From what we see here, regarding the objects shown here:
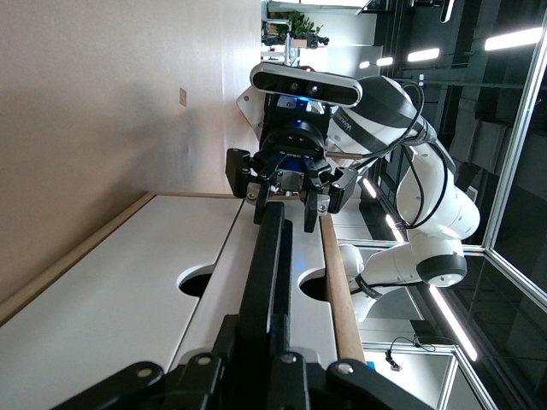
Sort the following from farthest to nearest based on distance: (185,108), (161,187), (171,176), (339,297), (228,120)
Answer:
1. (228,120)
2. (185,108)
3. (171,176)
4. (161,187)
5. (339,297)

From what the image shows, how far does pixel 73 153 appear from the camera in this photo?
9.92 inches

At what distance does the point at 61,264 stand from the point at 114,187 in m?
0.095

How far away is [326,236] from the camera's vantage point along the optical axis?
0.286m

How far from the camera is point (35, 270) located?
22.1cm

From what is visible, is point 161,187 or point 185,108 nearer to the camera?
point 161,187

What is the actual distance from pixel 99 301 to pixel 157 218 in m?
0.127

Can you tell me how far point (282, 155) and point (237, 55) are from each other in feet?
2.313

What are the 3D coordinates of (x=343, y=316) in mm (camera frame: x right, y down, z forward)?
(39, 62, 190)

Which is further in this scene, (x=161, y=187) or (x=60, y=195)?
(x=161, y=187)

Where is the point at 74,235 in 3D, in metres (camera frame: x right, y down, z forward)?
(-0.159, 0.021, 0.260)

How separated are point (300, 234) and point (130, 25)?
0.874ft

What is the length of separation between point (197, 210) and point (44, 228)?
142 millimetres

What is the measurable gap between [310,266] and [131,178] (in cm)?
21.8

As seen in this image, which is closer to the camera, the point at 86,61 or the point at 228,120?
the point at 86,61

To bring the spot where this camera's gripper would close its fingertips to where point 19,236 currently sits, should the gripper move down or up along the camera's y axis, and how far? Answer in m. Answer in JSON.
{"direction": "up", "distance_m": 0.045}

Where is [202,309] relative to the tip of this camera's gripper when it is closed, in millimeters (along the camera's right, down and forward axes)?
(-34, -1, 36)

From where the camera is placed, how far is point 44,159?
222 millimetres

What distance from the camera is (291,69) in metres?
0.318

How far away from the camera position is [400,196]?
684mm

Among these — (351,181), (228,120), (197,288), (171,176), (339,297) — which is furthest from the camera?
(228,120)

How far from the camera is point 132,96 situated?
339mm

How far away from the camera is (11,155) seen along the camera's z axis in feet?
0.645

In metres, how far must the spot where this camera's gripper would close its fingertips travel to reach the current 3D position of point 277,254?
0.048

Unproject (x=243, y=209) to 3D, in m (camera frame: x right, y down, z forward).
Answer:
(-0.035, 0.001, 0.347)

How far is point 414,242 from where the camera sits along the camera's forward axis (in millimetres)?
747

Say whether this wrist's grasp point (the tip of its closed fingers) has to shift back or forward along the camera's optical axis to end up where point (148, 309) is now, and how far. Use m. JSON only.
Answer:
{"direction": "forward", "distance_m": 0.035}
